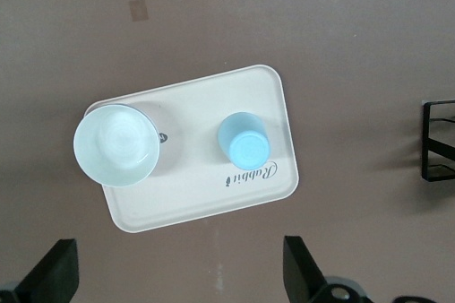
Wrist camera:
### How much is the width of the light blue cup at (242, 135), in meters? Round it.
The estimated width of the light blue cup at (242, 135) is 0.07 m.

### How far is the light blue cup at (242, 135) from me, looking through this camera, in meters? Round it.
The light blue cup at (242, 135) lies at roughly 0.46 m from the camera.

